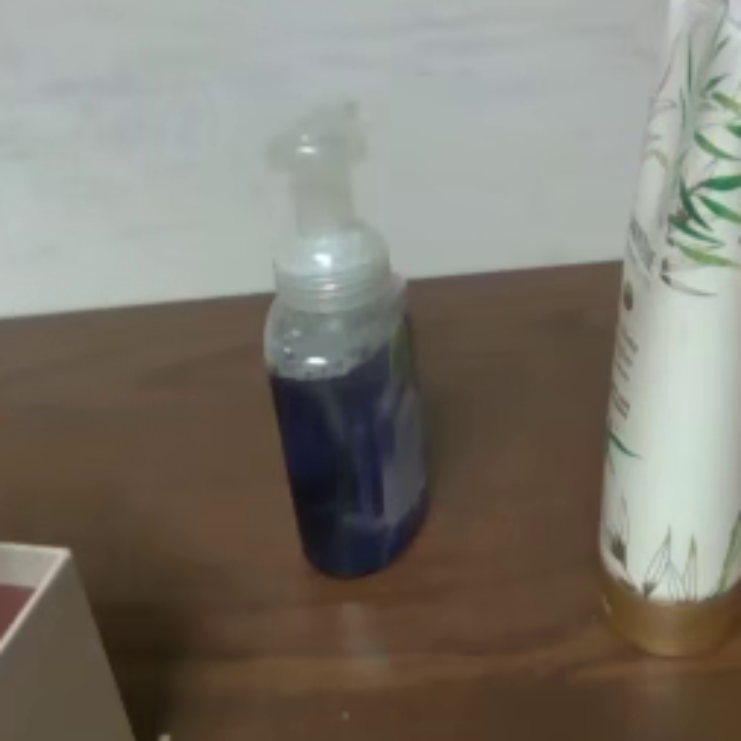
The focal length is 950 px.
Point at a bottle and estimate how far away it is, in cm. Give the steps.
Position in the image: (341, 344)
Edges: (265, 354), (409, 330)
Size in the image = sqrt((409 - 265)^2 + (354 - 330)^2) = 146 px
True size ≈ 5.4 cm
Depth = focal length * true size / size in the image = 950 * 5.4 / 146 = 35.1 cm
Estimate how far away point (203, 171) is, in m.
0.560
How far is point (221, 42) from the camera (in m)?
0.522
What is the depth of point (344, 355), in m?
0.327
